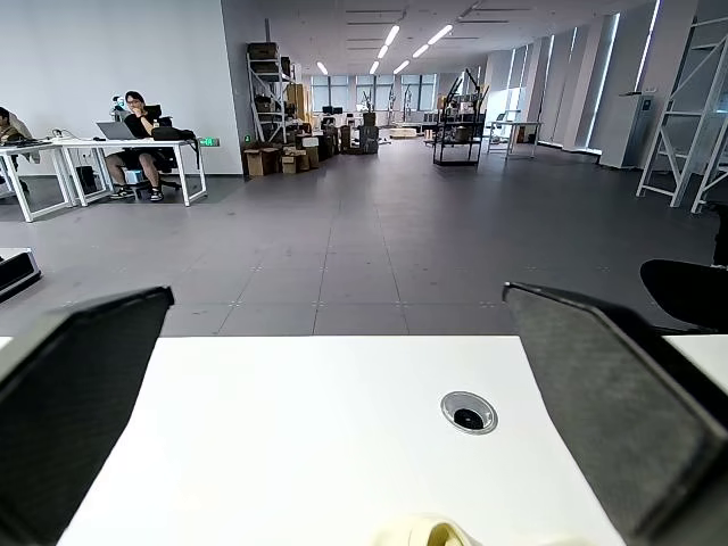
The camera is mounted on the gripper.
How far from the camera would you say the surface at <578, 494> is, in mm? 312 millimetres.
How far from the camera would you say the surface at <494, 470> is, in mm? 336 millimetres.
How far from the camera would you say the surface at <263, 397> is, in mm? 425 millimetres.
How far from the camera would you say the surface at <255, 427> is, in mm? 383 millimetres.
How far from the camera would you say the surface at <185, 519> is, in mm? 291 millimetres.
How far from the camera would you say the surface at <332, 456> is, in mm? 349 millimetres.
